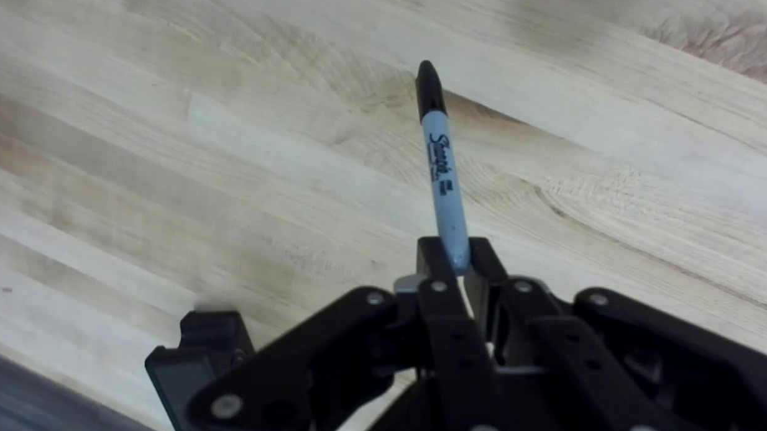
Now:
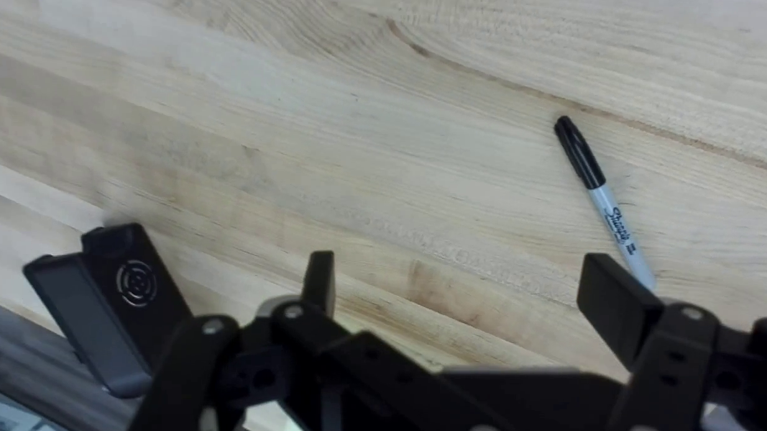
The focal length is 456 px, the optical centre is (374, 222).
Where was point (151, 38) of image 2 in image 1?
[303, 163]
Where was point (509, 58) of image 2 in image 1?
[631, 229]
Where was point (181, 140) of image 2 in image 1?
[308, 248]
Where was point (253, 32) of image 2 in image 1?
[408, 175]
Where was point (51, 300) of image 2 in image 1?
[170, 394]
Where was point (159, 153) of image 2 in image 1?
[280, 256]
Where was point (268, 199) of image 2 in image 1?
hidden
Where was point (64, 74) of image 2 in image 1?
[196, 177]
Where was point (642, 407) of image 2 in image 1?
on the gripper
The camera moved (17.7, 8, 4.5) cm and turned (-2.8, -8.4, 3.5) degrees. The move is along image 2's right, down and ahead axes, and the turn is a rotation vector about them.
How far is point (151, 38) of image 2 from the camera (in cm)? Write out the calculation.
In image 1: (303, 163)
Lens distortion: small
With the camera's turn undone = (303, 163) rotated by (2.8, 8.4, -3.5) degrees = (366, 143)
Disparity in x = 366 - 151 = 215 px
Pixels from centre = 366 - 374 = -8 px
Depth = (focal length * move right - pixels from centre * move ahead) / disparity = (456 * 17.7 - (-8) * 4.5) / 215 = (8071.2 - (-36)) / 215 = 8107.2 / 215 = 37.7 cm
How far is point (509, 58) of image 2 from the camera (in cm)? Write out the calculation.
In image 1: (631, 229)
Lens distortion: small
With the camera's turn undone = (631, 229) rotated by (2.8, 8.4, -3.5) degrees = (727, 187)
Disparity in x = 727 - 509 = 218 px
Pixels from centre = 727 - 374 = 353 px
Depth = (focal length * move right - pixels from centre * move ahead) / disparity = (456 * 17.7 - 353 * 4.5) / 218 = (8071.2 - 1588.5) / 218 = 6482.7 / 218 = 29.7 cm
